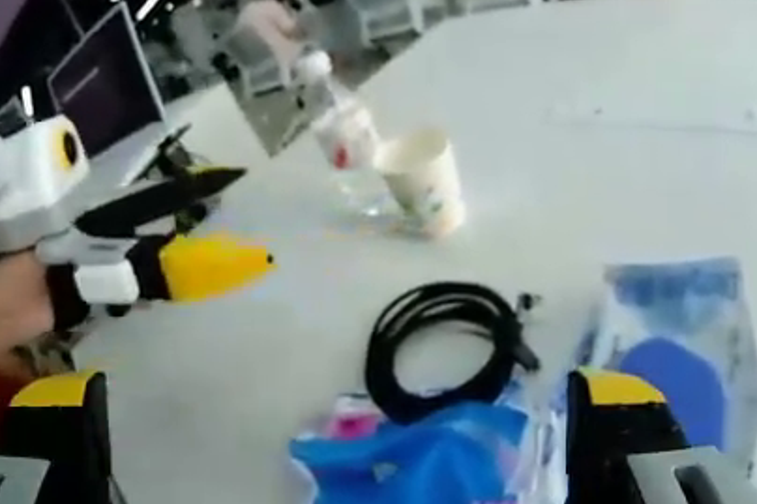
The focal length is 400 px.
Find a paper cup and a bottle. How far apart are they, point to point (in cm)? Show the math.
Paper cup: pixel (424, 184), depth: about 30.9 cm
Bottle: pixel (340, 118), depth: about 36.0 cm
Gap across the image: about 9.1 cm
Depth gap = 36.0 - 30.9 = 5.1 cm
Straight-line distance = sqrt(gap across the image^2 + depth gap^2) = sqrt(9.1^2 + 5.1^2) = 10.4 cm
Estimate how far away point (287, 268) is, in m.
0.409
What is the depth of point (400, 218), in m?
0.391
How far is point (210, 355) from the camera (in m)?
0.349
